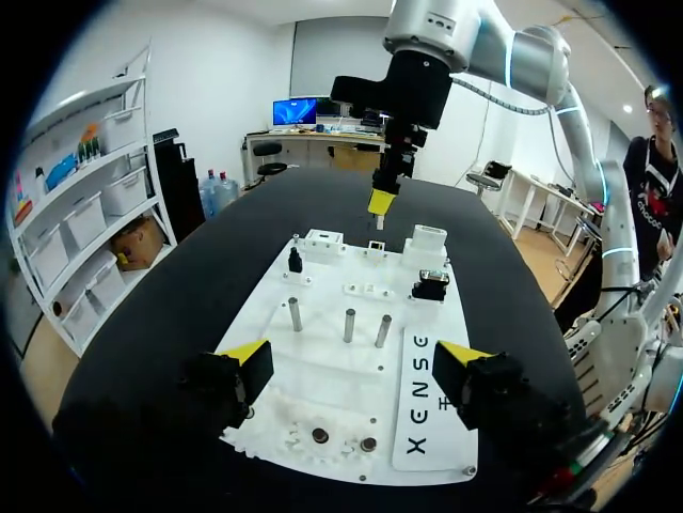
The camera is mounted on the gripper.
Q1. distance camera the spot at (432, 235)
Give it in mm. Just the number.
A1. 286

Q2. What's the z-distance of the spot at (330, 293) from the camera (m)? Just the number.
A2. 0.259

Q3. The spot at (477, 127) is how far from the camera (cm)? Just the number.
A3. 207.2

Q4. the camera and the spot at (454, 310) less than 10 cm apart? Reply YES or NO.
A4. NO.

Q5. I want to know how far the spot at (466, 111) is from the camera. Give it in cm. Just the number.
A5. 201.1

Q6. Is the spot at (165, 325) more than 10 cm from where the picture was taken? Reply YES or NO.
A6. YES.

